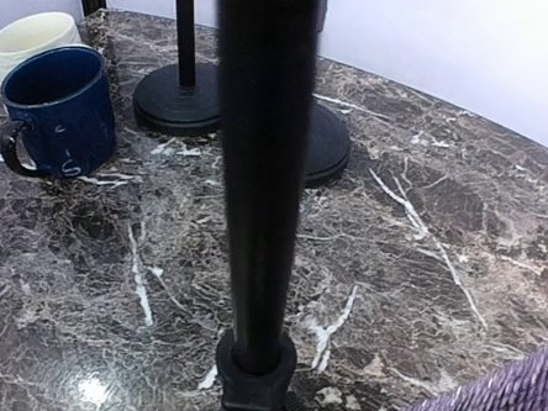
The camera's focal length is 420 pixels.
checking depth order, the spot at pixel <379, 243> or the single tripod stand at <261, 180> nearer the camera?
single tripod stand at <261, 180>
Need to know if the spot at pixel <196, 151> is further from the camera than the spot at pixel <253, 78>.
yes
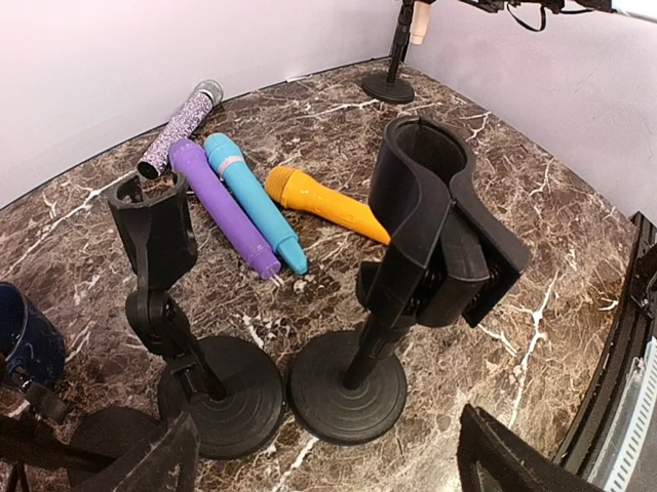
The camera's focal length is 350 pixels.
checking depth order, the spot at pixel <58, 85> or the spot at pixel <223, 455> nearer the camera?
spot at pixel <223, 455>
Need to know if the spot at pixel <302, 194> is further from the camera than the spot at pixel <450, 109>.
no
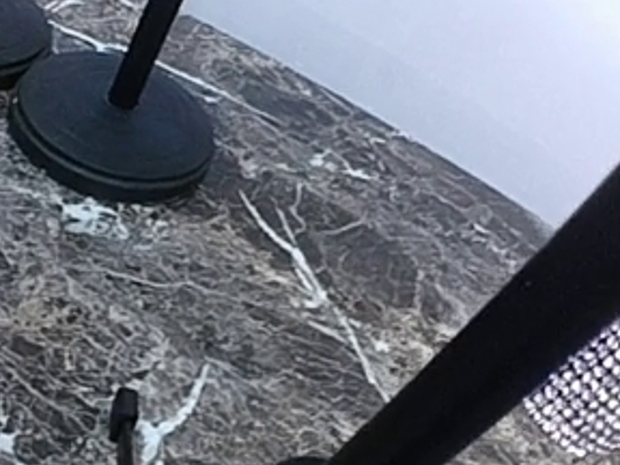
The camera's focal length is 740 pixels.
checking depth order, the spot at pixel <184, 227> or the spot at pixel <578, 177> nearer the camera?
spot at pixel <184, 227>
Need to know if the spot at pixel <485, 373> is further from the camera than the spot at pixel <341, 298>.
no
